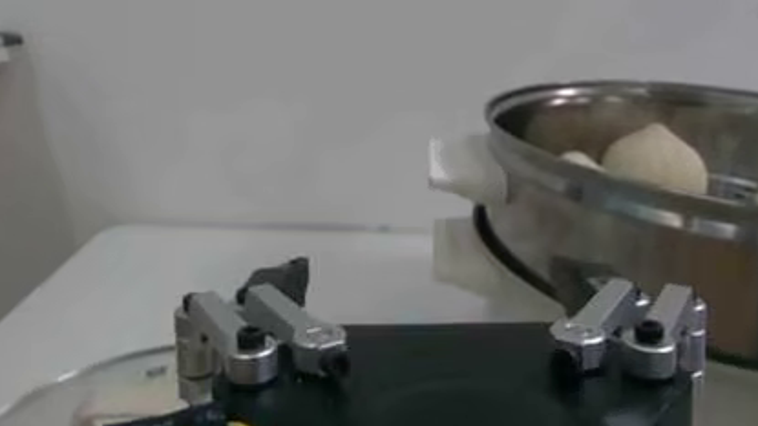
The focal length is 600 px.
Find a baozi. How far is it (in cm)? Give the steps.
Pixel: (656, 158)
Edge pixels: (612, 143), (705, 167)
Apparent size = sqrt((705 - 612)**2 + (167 - 143)**2) = 96 px
Actual size ~ 6.6 cm
Distance = focal length * actual size / apparent size = 600 * 6.6 / 96 = 41.2 cm
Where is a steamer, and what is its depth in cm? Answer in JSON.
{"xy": [724, 269], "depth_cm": 25.1}
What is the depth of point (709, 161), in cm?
46.6
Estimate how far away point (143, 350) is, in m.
0.49
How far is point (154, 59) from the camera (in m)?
0.67
